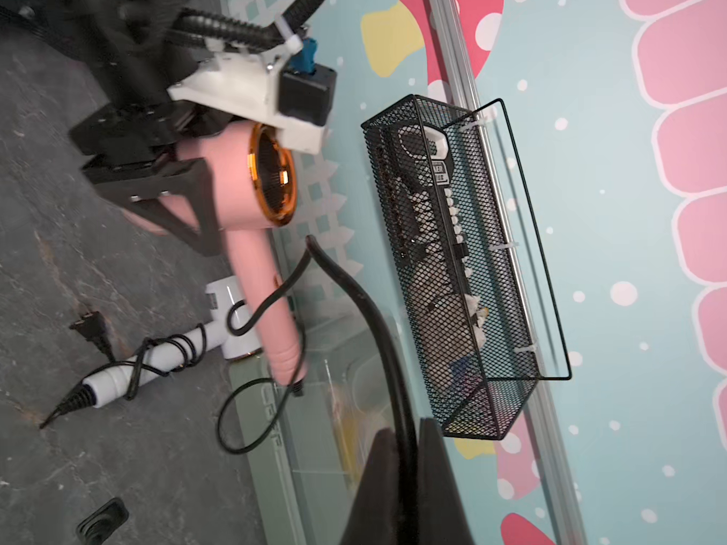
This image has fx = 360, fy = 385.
<question>Tell me the distance from the viewpoint to the spot at pixel (388, 81). In millimeters, please. Leave out the unit.</question>
<answer>585</answer>
<question>Which would the camera see as farther away: the spot at pixel (119, 542) or the spot at pixel (237, 426)?</question>
<answer>spot at pixel (237, 426)</answer>
<question>Under 200 millimetres from the camera, the spot at pixel (40, 483)? Answer yes or no.</question>
<answer>No.</answer>
<question>What is the depth value of the spot at pixel (611, 475), in millimeters? Leave out the unit.</question>
<answer>486</answer>
<question>how far is the spot at pixel (521, 8) from the spot at pixel (205, 413) in real life
In millimeters, please. Leave out the unit.</question>
<answer>700</answer>
<question>From where the camera sits, does the spot at pixel (205, 413) lie nearer than the spot at pixel (521, 8)? Answer yes or no.</question>
<answer>No.</answer>
<question>what is distance between the spot at pixel (611, 475) and the spot at pixel (237, 426)
In millimeters, please. Leave out the unit.</question>
<answer>553</answer>
